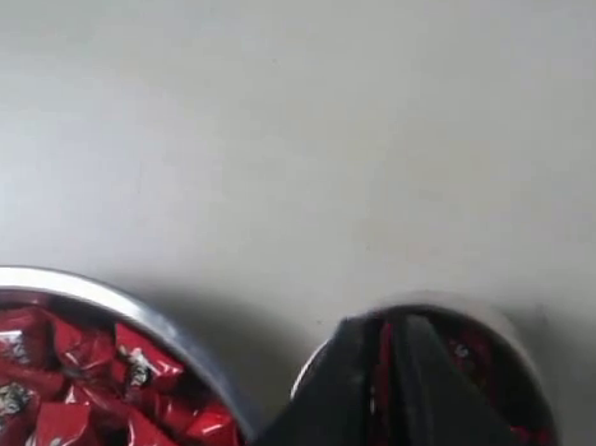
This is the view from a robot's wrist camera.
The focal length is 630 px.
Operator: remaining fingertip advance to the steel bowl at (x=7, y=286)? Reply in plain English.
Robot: Depth-wise, along the approach, the steel bowl at (x=7, y=286) lies in front of the fingers by 9.4cm.
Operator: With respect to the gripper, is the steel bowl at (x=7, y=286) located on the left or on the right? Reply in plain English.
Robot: With respect to the fingers, the steel bowl at (x=7, y=286) is located on the left.
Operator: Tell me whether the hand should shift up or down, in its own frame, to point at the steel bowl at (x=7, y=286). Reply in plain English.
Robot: In the gripper's own frame, the vertical direction toward the steel bowl at (x=7, y=286) is down.
